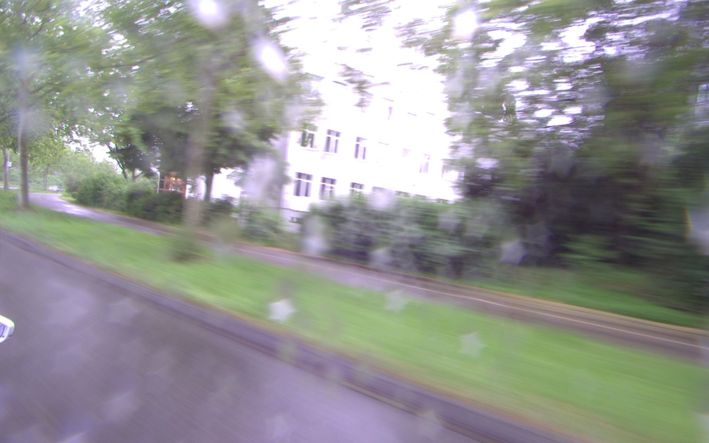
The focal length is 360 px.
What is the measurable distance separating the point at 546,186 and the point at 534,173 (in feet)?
3.39

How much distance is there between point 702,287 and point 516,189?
4941mm

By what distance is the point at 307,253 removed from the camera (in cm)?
1463

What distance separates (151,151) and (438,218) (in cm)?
1851

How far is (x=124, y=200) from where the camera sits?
29059 millimetres

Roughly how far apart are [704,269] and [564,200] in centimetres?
447

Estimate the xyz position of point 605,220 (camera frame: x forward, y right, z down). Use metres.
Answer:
(12.75, 8.74, -0.37)

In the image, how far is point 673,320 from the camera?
8643mm

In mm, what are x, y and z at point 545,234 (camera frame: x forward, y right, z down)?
(13449, 7004, 130)

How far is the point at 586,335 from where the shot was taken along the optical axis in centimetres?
602

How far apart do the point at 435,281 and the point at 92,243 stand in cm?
963

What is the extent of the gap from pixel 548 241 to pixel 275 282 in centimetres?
1038

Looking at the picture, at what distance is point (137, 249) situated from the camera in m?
9.61

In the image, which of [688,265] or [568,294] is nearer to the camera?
[688,265]

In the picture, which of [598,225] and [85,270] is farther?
[598,225]

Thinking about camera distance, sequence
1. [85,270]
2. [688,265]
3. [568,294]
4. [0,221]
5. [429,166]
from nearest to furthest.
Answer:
[85,270] < [688,265] < [568,294] < [0,221] < [429,166]

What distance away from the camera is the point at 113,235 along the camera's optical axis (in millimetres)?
12564

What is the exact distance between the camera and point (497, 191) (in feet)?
45.4

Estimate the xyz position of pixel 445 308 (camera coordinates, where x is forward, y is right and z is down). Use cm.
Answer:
(709, 175, 145)

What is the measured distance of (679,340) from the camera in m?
7.19

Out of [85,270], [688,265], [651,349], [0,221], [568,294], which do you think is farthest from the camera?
[0,221]

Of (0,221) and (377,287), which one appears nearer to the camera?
(377,287)

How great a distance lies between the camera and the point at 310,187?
3016cm
